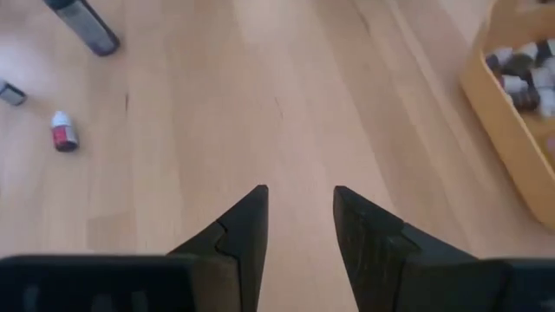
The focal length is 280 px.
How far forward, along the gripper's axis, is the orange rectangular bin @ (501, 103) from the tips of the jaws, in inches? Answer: 5.2in
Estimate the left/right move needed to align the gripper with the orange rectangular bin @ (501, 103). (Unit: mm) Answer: Right: 171mm
